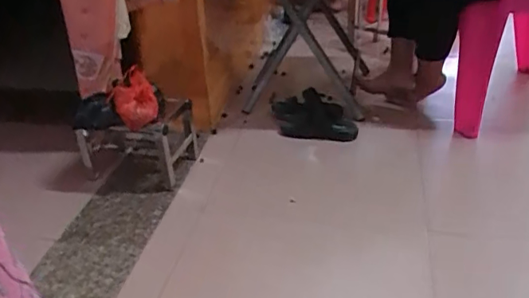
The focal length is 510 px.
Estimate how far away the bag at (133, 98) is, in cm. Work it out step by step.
Endpoints: (125, 73), (156, 118)
True span ≈ 16.5 cm
Apparent span = √((156 − 125)² + (118 − 73)²) = 55 px
Depth = focal length × true span ÷ apparent span = 510 × 16.5 ÷ 55 = 153.0 cm
